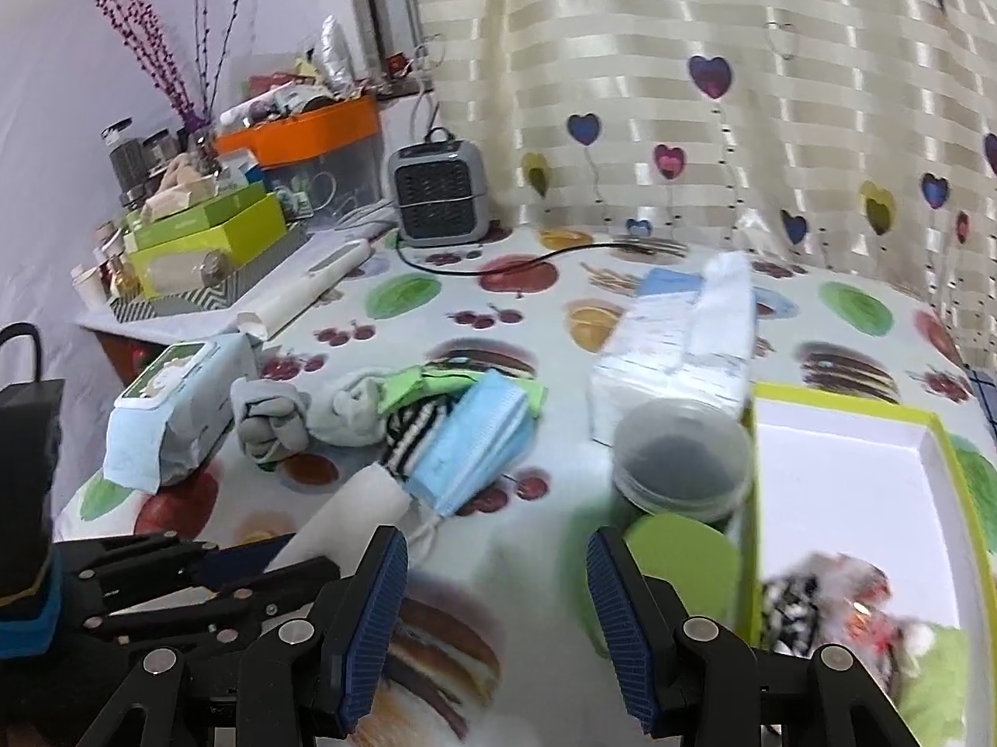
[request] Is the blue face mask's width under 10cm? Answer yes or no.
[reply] yes
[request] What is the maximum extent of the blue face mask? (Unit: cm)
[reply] 8.4
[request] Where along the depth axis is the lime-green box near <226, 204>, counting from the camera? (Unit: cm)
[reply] 58.8
